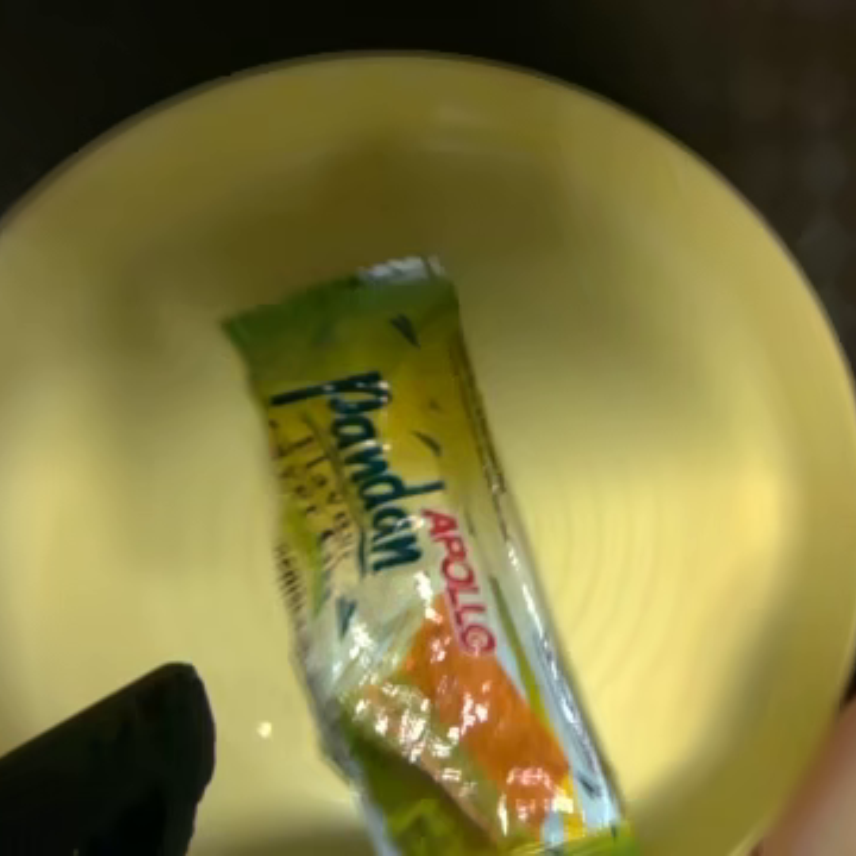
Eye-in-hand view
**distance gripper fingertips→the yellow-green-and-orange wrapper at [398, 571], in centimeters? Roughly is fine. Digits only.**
7

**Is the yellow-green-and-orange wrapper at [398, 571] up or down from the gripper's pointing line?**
down

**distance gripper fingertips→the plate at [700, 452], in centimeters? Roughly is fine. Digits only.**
9

